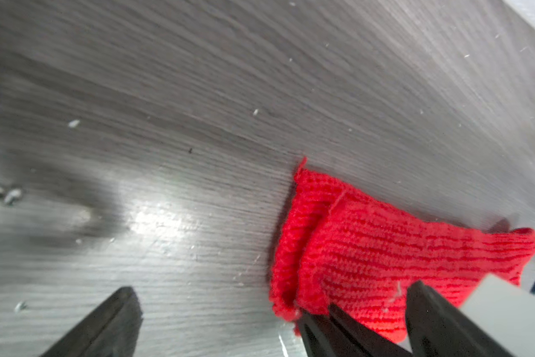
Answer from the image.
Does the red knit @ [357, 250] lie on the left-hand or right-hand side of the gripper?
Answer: right
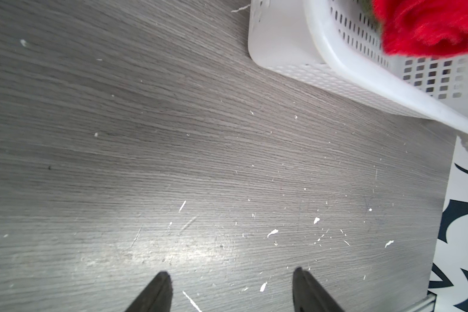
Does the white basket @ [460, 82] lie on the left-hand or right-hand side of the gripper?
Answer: right
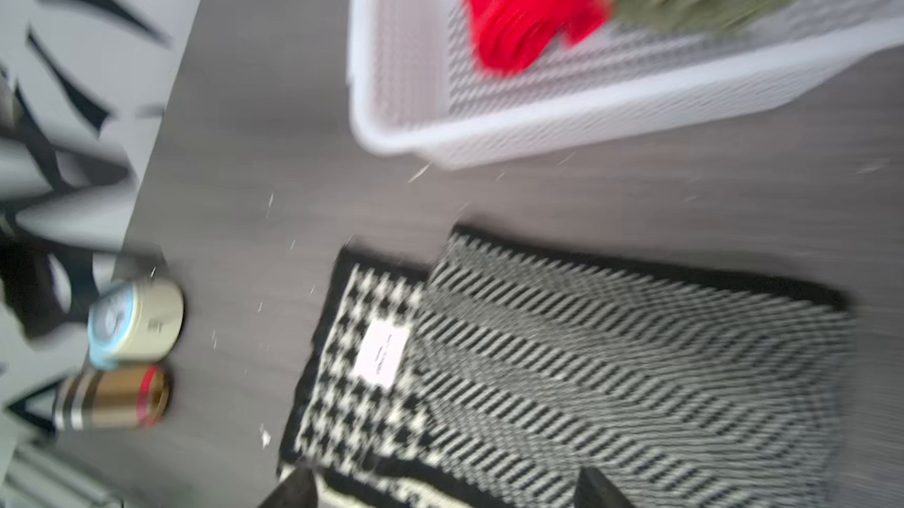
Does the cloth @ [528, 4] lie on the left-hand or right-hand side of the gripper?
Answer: right
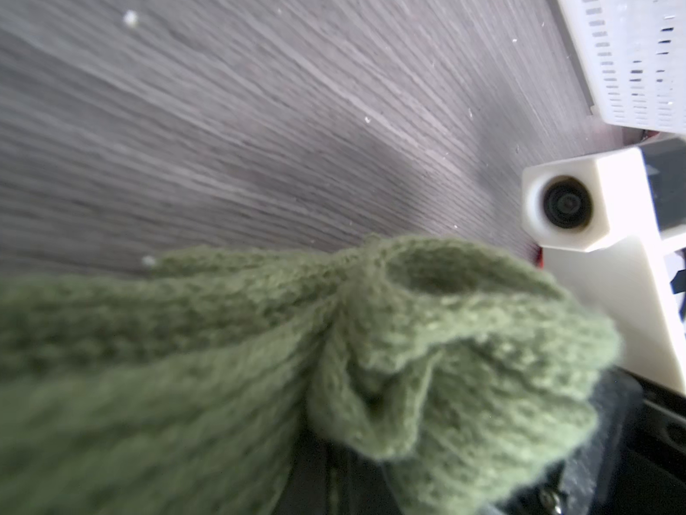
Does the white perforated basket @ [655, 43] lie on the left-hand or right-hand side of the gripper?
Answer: right
